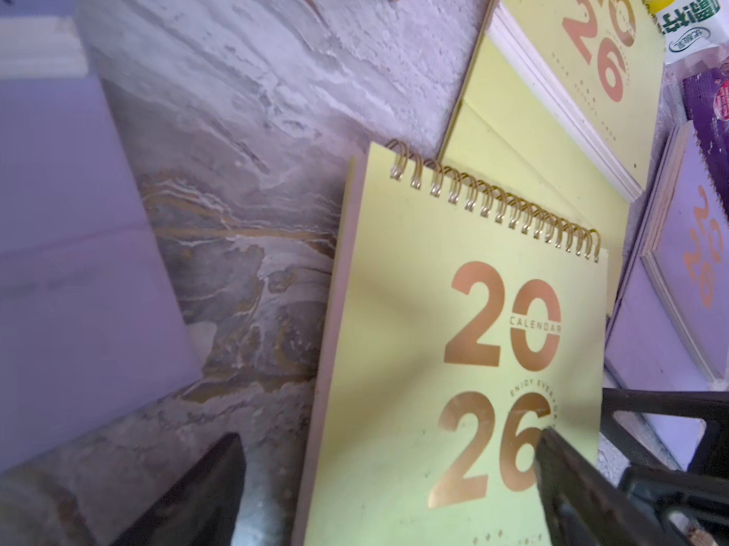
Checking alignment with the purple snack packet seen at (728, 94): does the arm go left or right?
right
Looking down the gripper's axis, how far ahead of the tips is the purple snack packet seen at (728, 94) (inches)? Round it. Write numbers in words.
ten inches
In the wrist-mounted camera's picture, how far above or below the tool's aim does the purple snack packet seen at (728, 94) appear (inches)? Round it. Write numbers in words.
up by three inches
